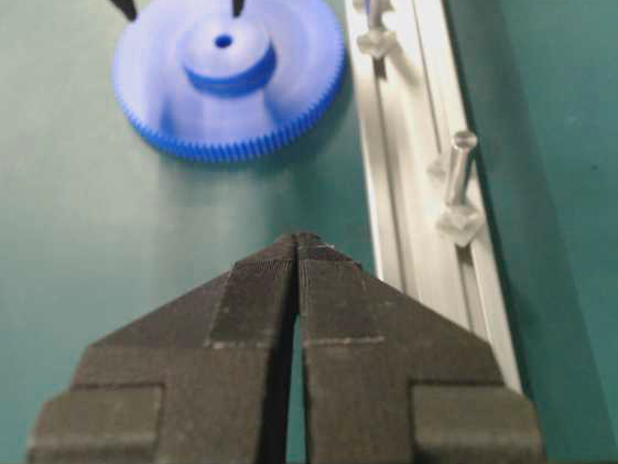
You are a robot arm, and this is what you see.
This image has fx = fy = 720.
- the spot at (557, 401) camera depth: 33.3 centimeters
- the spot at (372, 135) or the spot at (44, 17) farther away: the spot at (44, 17)
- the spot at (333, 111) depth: 42.2 centimeters
